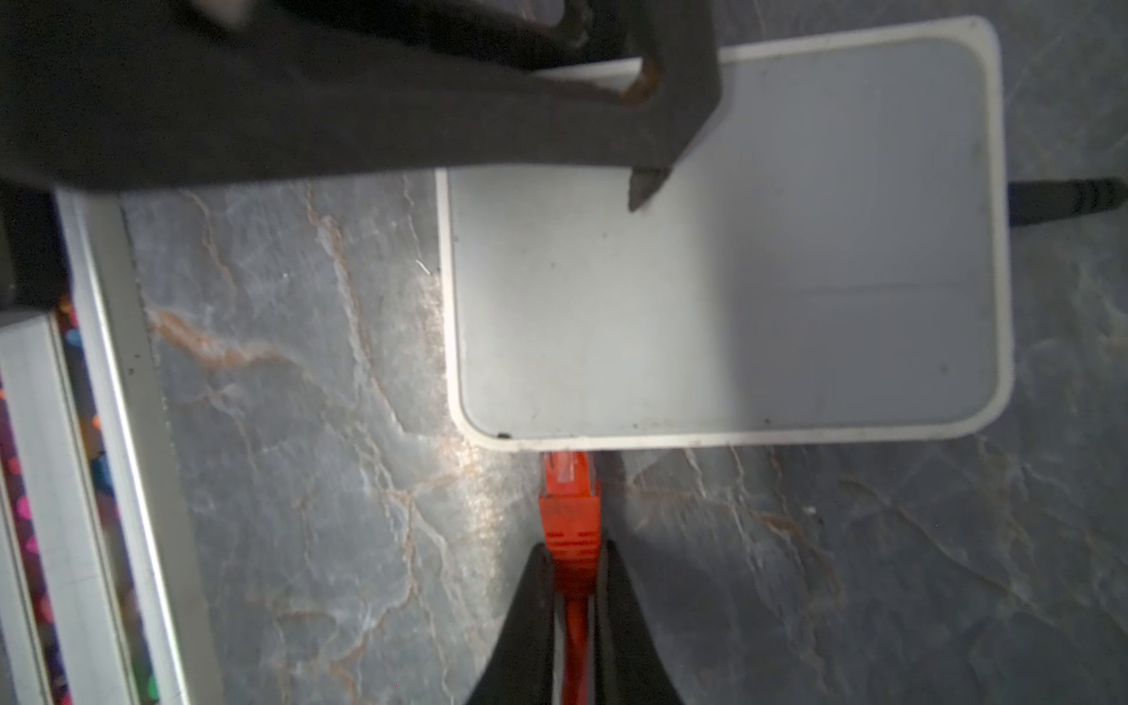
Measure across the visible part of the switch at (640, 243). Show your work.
Physical span: about 10.7 cm
Opposite edges: (440, 254), (1007, 225)
Apparent span = sqrt((1007 - 440)^2 + (254 - 225)^2) = 568 px
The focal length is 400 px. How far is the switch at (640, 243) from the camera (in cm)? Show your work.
Depth = focal length * physical span / apparent span = 400 * 10.7 / 568 = 7.5 cm
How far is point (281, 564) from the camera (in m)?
0.109
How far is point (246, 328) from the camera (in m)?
0.109
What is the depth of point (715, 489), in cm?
9.6
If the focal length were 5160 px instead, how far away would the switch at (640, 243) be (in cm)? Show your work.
Depth = focal length * physical span / apparent span = 5160 * 10.7 / 568 = 97.2 cm
